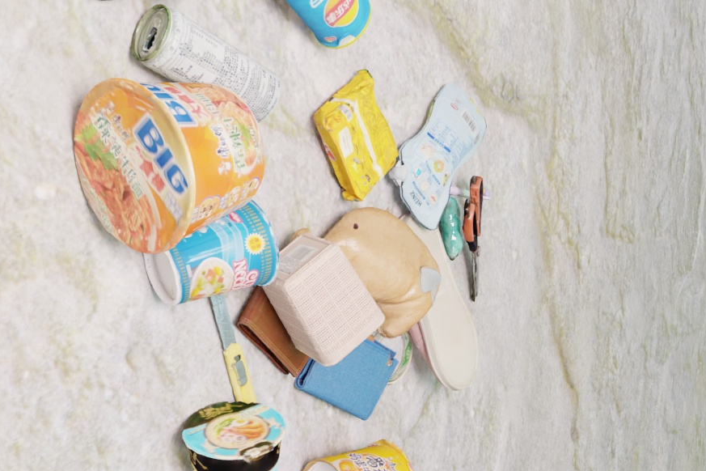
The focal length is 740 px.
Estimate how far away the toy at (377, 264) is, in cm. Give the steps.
Opposite edges: (353, 209), (419, 322)
Real size across the line of sight ≈ 16.2 cm
Size in pixels = sqrt((419 - 353)^2 + (322 - 209)^2) = 131 px
Distance from the camera = focal length * real size / size in pixels = 740 * 16.2 / 131 = 91.5 cm
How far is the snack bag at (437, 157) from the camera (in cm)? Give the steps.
Opposite edges: (466, 94), (407, 209)
Real size across the line of sight ≈ 17.6 cm
Size in pixels = sqrt((466 - 407)^2 + (209 - 94)^2) = 129 px
Distance from the camera = focal length * real size / size in pixels = 740 * 17.6 / 129 = 101.0 cm
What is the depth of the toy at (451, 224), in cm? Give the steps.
Opposite edges: (449, 196), (453, 260)
Real size across the line of sight ≈ 9.1 cm
Size in pixels = sqrt((453 - 449)^2 + (260 - 196)^2) = 64 px
Distance from the camera = focal length * real size / size in pixels = 740 * 9.1 / 64 = 105.2 cm
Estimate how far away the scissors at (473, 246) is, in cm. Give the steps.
Opposite edges: (478, 176), (471, 300)
Real size across the line of sight ≈ 18.4 cm
Size in pixels = sqrt((478 - 471)^2 + (300 - 176)^2) = 124 px
Distance from the camera = focal length * real size / size in pixels = 740 * 18.4 / 124 = 109.8 cm
